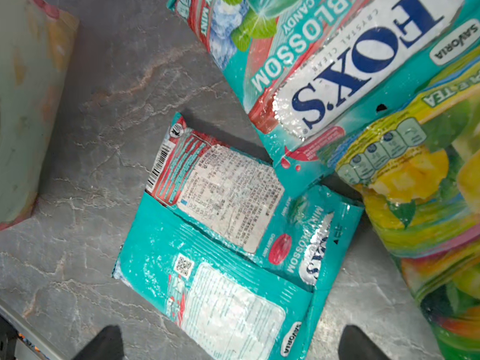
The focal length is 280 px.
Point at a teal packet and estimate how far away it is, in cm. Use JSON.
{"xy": [246, 309], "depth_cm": 16.4}
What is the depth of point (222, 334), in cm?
17.2
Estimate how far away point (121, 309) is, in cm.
24.9
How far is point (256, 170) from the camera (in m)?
0.175
